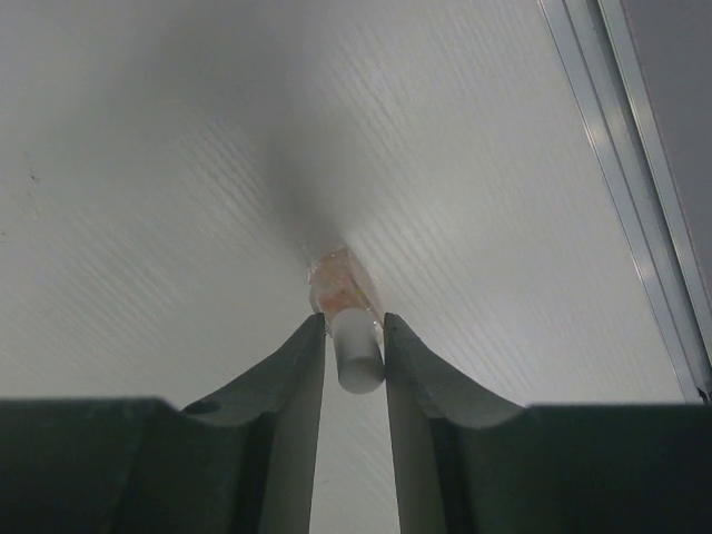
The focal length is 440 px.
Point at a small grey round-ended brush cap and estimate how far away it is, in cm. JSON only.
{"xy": [359, 362], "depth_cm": 12.9}
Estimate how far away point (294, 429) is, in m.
0.084
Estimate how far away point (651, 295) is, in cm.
21.9
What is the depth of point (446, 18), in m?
0.154
